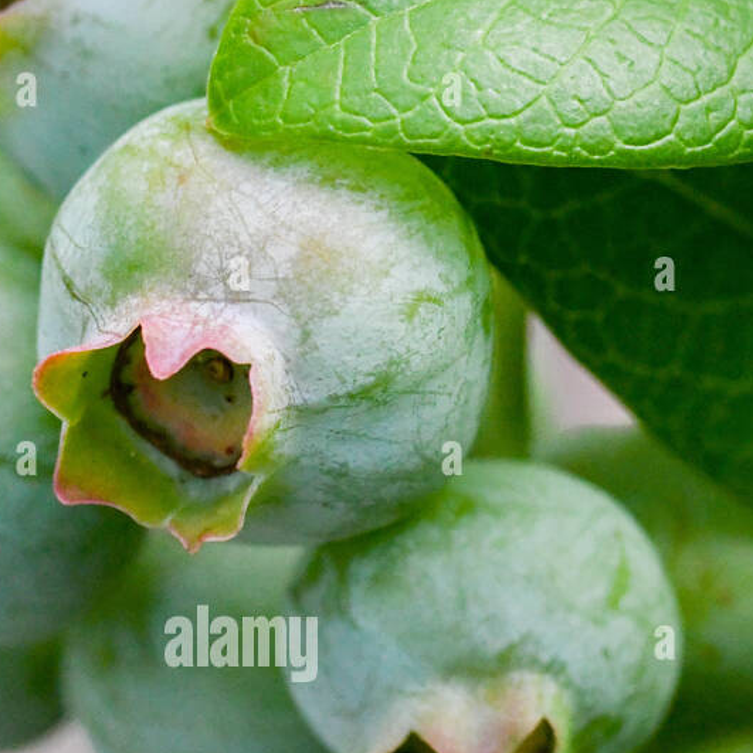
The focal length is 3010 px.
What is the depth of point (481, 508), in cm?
8.5
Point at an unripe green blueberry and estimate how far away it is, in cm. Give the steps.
Location: (258, 335)
Edges: (41, 307), (487, 362)
Apparent size = √((487 - 41)² + (362 - 307)²) = 449 px
Real size ≈ 1.2 cm
Depth = focal length · real size / apparent size = 3010 · 1.2 / 449 = 8.0 cm
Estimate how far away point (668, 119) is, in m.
0.08
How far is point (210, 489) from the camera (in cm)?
8.3
